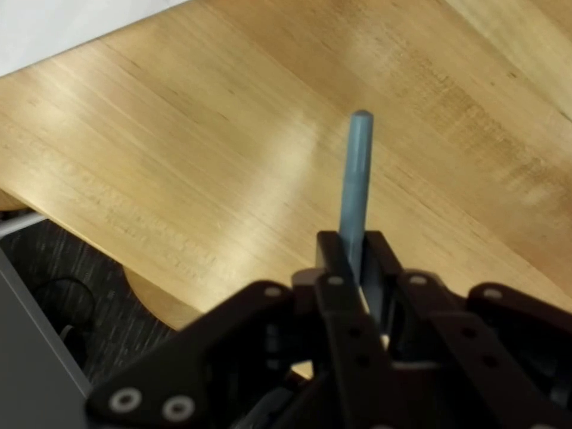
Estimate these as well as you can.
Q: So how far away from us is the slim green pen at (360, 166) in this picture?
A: Roughly 16.1 centimeters.
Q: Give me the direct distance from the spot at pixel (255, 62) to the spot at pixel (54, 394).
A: Roughly 132.0 centimeters.
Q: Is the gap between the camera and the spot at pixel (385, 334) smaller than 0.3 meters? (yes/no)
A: Yes.
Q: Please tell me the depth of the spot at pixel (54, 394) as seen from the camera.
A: Roughly 123.2 centimeters.
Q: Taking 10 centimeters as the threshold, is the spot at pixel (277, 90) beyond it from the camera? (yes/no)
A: Yes.
